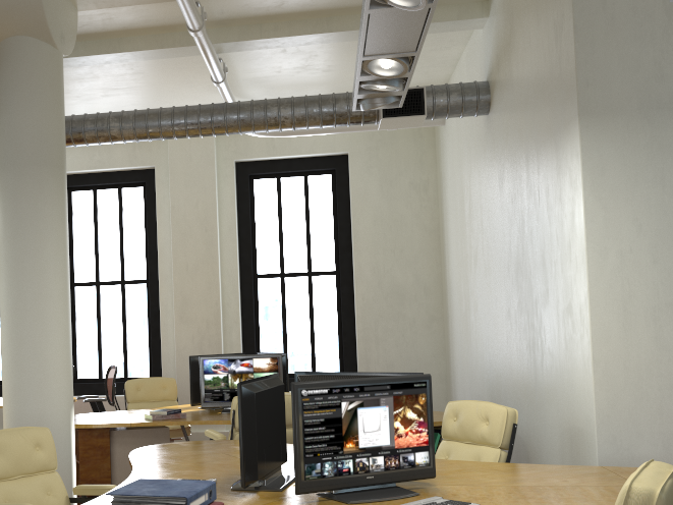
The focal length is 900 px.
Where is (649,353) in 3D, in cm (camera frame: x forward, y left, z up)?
(585, -181, -61)

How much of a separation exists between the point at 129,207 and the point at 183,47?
11.2m

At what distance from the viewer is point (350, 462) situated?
4.26 metres

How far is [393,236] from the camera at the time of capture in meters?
12.8

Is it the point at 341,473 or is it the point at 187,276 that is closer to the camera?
the point at 341,473

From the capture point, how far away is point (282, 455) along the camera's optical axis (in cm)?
484

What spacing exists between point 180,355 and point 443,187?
4163 millimetres

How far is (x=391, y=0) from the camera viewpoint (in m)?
3.94

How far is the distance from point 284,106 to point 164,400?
3.71 m

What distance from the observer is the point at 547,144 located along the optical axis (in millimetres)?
6754

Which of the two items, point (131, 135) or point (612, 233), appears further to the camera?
point (131, 135)

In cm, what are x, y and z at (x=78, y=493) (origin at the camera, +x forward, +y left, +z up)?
(494, 145, -138)

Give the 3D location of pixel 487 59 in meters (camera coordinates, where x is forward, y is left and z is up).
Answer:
(8.91, -1.34, 1.77)

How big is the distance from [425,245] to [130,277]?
860 cm

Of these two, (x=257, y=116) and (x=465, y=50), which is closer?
(x=257, y=116)

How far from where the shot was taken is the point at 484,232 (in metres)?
9.40

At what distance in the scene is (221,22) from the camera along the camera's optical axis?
8595 mm

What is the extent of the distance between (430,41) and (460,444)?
497cm

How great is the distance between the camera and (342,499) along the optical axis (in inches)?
164

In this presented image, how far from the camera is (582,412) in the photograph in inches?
239

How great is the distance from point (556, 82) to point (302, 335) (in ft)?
47.2

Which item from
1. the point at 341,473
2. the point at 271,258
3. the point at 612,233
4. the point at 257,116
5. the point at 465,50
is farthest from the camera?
the point at 271,258

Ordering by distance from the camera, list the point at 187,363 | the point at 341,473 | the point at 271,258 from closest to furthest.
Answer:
the point at 341,473 → the point at 187,363 → the point at 271,258
